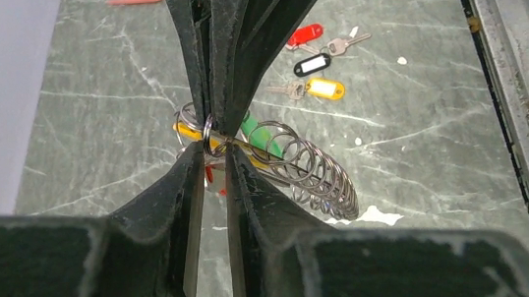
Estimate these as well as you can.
1. If the gripper and the silver key near (338, 46) were listed in the camera's left-to-right order, would the silver key near (338, 46) come last? Format: JSON
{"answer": "yes"}
2. Scanning the photo from top to bottom, which of the yellow-tagged key near (319, 87) or the red tag near (312, 31) would you reach last? Format: JSON
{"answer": "the yellow-tagged key"}
3. Suppose you tipped the photo onto its side so its top edge faced right. Which of the yellow-tagged key near (319, 87) or the red tag near (312, 31) would sit nearer the left edge? Format: JSON
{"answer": "the yellow-tagged key"}
4. Measuring the gap starting at the gripper and ending at the yellow-tagged key near (319, 87), which direction would the ruler point, from the camera's view, left or right? Format: JSON
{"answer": "right"}
